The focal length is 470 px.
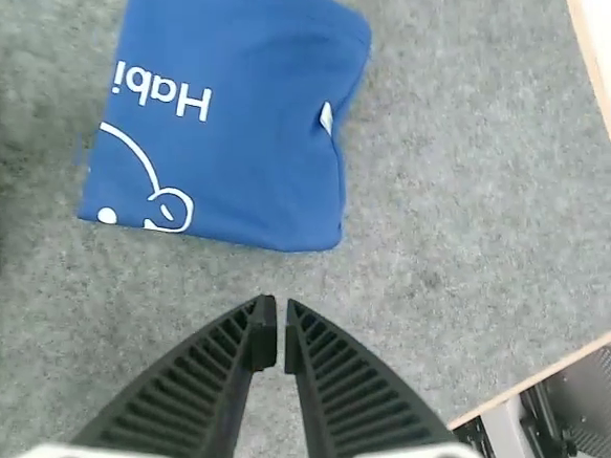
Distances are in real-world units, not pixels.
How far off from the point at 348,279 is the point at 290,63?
145 millimetres

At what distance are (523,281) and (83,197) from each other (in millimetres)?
313

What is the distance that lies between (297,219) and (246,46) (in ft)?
0.351

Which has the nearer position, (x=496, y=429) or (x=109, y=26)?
(x=109, y=26)

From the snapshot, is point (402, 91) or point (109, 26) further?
point (402, 91)

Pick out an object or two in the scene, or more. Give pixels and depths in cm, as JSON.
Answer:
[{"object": "blue shirt", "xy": [227, 116], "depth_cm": 28.3}]

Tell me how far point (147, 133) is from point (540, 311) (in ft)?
1.023

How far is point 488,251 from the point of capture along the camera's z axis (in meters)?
0.355

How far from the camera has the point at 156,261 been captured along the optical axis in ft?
0.946

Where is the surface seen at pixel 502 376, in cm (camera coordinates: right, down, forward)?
(14.8, 11.1, 35.4)

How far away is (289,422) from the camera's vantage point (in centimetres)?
30.5

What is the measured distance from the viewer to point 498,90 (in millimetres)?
360

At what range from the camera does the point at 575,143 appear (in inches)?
14.87

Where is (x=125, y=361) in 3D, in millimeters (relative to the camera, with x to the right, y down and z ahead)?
(-107, 78, 282)

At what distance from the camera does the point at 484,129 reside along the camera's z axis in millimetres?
357

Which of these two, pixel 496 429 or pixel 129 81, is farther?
pixel 496 429

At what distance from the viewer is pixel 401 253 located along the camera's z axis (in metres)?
0.335

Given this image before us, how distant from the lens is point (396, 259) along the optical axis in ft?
1.096
